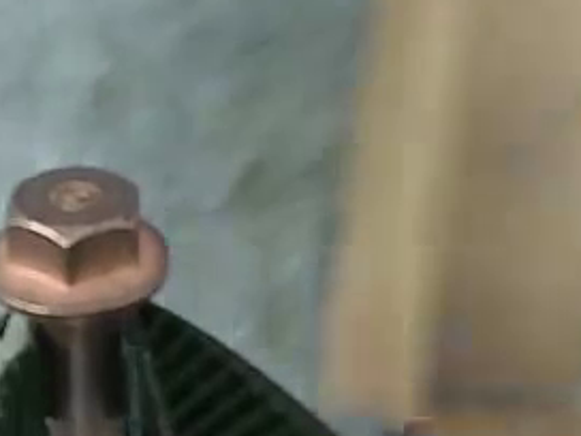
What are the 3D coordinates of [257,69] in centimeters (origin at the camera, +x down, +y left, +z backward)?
(-2.8, 0.6, -18.1)

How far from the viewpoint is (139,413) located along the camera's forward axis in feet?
0.359

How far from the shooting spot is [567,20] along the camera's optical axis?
0.186 m

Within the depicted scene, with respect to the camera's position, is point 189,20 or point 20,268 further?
point 189,20

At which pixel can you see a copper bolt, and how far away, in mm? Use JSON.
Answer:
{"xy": [73, 257], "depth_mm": 102}

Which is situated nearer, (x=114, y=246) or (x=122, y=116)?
(x=114, y=246)

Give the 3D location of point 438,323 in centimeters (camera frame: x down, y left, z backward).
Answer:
(2.0, -2.7, -18.4)

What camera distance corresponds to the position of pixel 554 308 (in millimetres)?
187

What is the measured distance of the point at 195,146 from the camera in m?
0.181

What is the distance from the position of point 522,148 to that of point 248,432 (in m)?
0.106

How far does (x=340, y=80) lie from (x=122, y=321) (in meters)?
0.086

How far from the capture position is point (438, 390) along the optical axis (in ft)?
0.605

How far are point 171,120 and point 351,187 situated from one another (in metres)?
0.036

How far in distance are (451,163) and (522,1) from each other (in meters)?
0.032

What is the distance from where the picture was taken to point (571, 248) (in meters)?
0.187

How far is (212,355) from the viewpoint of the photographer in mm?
107

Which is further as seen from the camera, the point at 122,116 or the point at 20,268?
the point at 122,116

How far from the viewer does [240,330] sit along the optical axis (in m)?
0.182
